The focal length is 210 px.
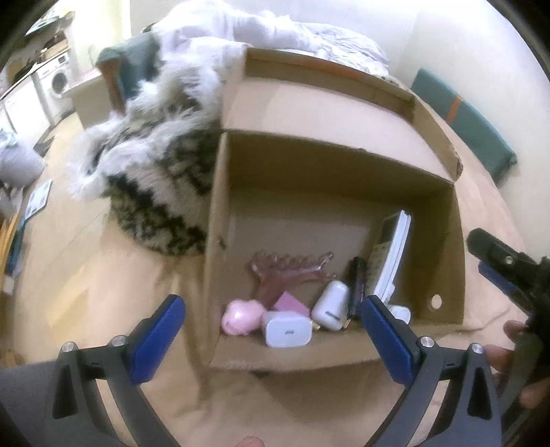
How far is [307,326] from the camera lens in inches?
7.14

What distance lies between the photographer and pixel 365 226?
0.272m

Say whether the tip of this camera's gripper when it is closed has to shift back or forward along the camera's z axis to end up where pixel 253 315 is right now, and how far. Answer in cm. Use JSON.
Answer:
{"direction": "forward", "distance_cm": 7.8}

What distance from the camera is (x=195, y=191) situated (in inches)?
8.57

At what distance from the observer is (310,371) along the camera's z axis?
0.201 m

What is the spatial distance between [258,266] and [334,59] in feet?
3.368

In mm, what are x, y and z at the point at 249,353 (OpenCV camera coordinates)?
(-19, 98, 153)

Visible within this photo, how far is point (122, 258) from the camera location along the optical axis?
0.760 ft

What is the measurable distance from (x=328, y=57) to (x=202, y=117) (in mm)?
923

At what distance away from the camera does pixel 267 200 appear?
25.9 cm

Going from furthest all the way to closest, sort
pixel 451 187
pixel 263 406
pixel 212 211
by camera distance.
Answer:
pixel 451 187 → pixel 263 406 → pixel 212 211

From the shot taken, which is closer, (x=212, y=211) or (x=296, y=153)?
(x=212, y=211)

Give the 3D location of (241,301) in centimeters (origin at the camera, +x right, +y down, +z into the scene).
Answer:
(-3.3, 7.2, 21.6)

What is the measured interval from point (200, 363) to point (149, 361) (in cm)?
15.6

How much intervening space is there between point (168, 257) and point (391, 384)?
1.114 ft

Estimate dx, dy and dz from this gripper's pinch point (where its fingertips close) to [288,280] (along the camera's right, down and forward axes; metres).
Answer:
(0.019, 0.020, 0.111)

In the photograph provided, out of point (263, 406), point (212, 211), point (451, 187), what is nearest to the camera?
point (212, 211)

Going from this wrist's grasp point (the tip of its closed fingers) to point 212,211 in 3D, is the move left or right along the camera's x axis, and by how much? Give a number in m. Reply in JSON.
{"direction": "left", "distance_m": 0.041}

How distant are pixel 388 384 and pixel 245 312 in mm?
216

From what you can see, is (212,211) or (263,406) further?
(263,406)

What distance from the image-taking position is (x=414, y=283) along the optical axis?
260 mm

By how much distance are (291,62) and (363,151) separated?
0.625 feet

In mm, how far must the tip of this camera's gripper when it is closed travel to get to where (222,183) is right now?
93

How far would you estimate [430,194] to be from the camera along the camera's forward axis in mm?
230

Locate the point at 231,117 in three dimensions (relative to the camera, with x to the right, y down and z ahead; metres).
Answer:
(-0.037, -0.105, 0.168)

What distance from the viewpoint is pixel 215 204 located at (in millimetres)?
146

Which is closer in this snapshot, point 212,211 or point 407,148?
point 212,211
